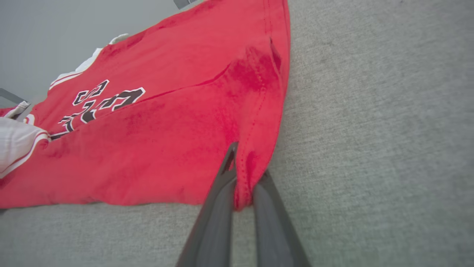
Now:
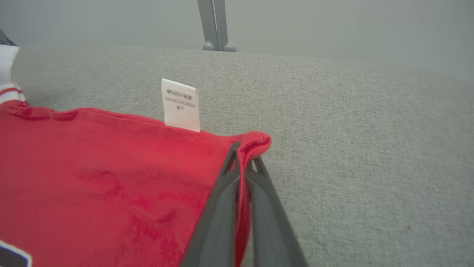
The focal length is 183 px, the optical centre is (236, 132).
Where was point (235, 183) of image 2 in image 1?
on the gripper
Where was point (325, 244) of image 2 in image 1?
[330, 43]
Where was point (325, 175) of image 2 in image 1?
[314, 9]
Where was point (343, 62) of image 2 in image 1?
out of view
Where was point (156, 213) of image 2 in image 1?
[189, 86]
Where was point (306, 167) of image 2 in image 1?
[296, 12]
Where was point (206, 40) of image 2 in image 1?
hidden
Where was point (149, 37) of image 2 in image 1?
hidden
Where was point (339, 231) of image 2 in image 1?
[338, 31]
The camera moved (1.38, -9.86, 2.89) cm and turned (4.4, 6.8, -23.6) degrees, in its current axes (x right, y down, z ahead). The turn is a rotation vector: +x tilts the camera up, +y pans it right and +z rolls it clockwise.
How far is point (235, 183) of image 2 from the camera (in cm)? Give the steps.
Same point in image 1: it moves with the camera, so can't triangulate
Depth ~ 7.7 cm
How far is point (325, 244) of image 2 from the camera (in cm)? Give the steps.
Same point in image 1: (330, 43)
Lens distortion: small
Corrected for the turn = (330, 43) rotated by (-4.4, -6.8, 23.6) degrees = (325, 101)
Disparity in y = 101 - 244 = -143 px
Pixels from centre = 101 - 132 = -31 px
Depth = (focal length * move down - pixels from centre * move ahead) / disparity = (183 * (-9.86) - (-31) * 2.89) / (-143) = (-1804.38 - (-89.59)) / (-143) = -1714.79 / (-143) = 12.0 cm
